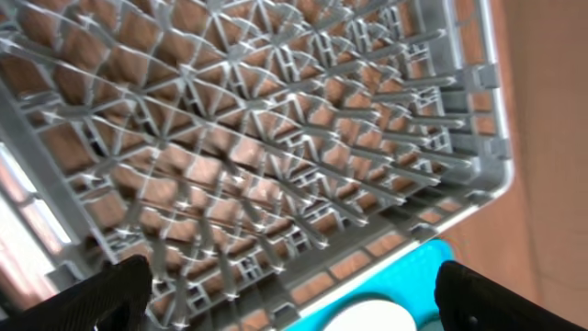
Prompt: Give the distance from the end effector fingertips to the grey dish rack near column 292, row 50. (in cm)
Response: Roughly 30.4cm.

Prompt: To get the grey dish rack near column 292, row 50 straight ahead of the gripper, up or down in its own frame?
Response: Up.

